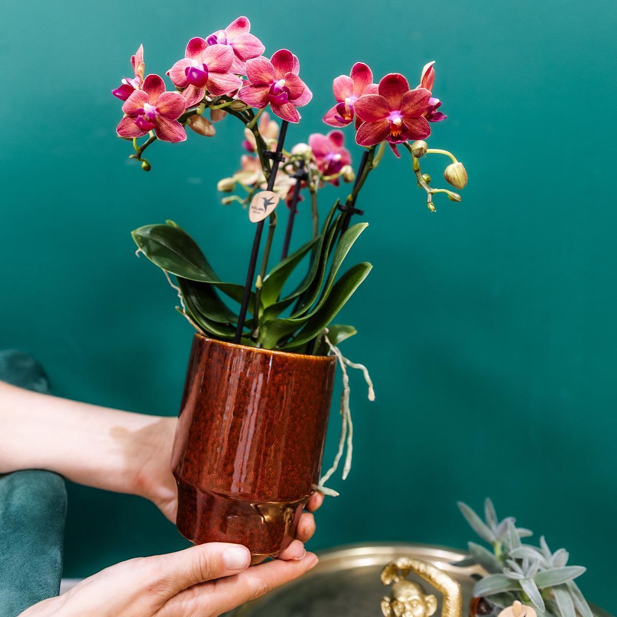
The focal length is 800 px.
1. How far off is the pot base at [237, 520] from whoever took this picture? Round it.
58cm from the camera.
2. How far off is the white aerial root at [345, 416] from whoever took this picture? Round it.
65cm from the camera.
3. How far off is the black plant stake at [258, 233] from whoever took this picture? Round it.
59cm from the camera.
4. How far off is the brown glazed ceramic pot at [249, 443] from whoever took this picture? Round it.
57cm from the camera.
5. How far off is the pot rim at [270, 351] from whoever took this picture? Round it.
57cm from the camera.
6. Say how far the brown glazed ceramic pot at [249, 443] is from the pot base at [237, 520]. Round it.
Straight line: 6cm.
